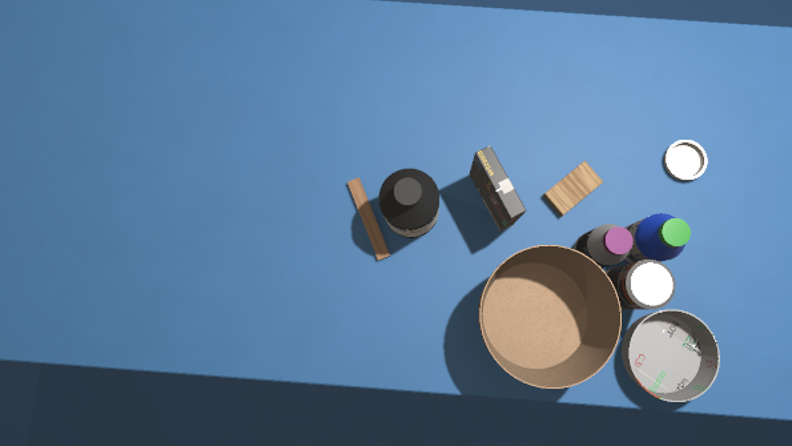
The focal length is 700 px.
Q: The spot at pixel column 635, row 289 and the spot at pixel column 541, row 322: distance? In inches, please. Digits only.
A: 6.2
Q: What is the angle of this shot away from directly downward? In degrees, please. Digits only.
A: 8
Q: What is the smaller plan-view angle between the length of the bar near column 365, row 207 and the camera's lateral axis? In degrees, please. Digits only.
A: 68
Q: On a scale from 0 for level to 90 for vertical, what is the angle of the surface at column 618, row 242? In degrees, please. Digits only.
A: 0
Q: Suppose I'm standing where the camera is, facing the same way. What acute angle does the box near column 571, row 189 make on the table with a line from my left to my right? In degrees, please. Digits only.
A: 39
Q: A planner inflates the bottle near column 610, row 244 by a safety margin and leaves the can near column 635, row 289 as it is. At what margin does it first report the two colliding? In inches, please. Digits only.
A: 0.3
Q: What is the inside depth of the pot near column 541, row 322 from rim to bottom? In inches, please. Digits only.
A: 4.5
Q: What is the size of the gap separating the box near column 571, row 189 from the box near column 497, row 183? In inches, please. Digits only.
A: 2.0
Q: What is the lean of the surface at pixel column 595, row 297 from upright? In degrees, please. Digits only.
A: 7
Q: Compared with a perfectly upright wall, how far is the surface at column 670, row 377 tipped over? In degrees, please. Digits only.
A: 90
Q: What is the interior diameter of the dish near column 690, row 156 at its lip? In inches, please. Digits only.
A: 1.8
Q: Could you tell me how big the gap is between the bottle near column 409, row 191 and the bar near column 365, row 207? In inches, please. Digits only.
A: 0.5
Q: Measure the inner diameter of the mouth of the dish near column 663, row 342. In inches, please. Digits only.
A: 4.0
